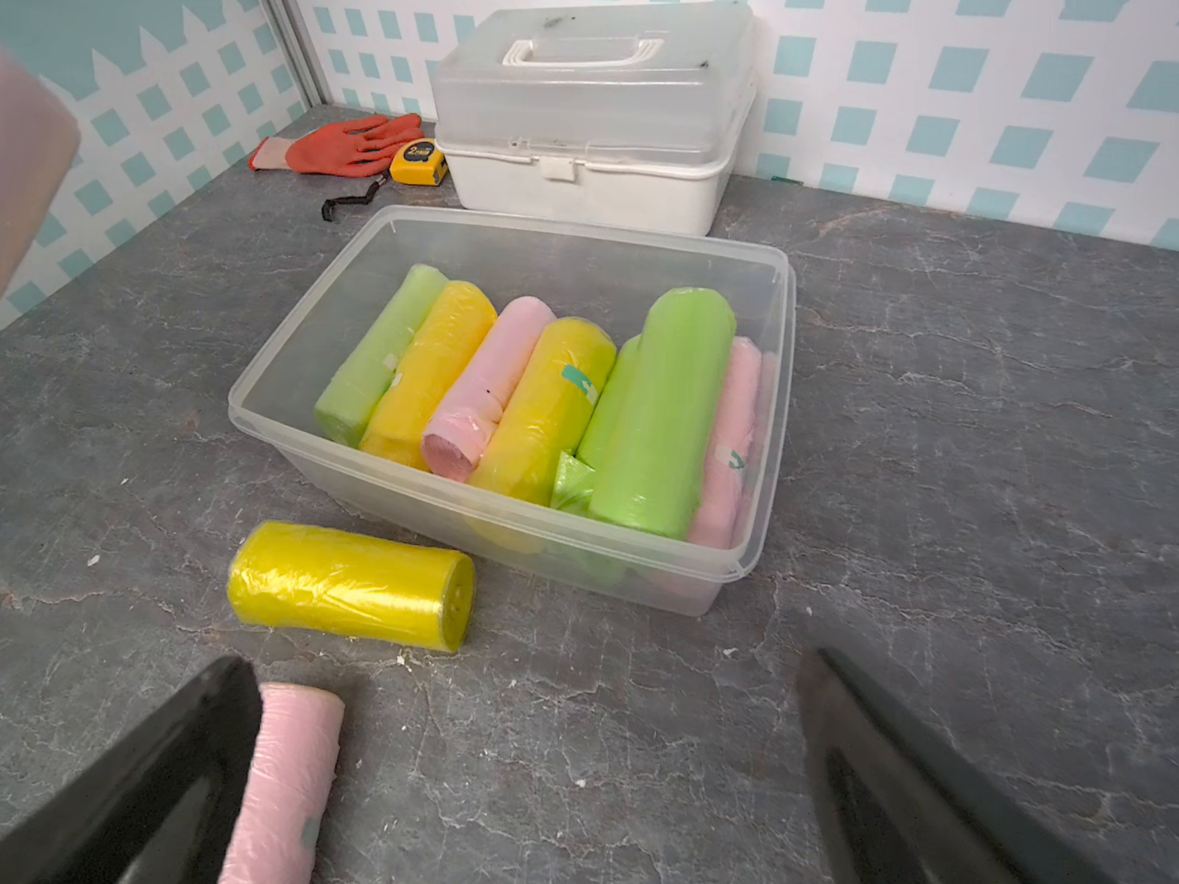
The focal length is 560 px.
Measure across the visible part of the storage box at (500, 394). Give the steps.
Actual size ~ 30.0 cm
Endpoints: (255, 357), (782, 438)
Size in the image = sqrt((782 - 255)**2 + (438 - 357)**2) = 533 px
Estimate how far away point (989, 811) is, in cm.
6.4
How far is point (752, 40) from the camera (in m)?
0.47
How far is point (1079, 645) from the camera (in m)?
0.27
